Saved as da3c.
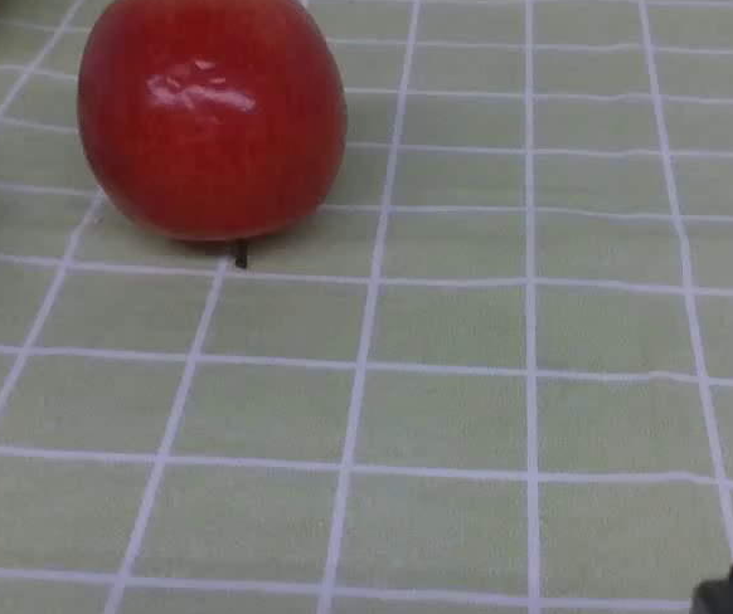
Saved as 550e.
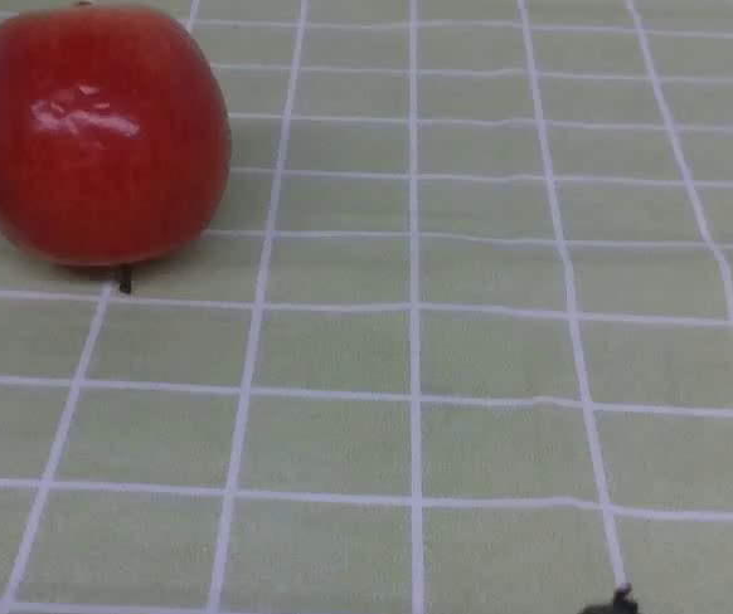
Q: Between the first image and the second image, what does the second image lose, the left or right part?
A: left
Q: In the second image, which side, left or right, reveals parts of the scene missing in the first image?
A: right
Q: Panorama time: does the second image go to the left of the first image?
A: no
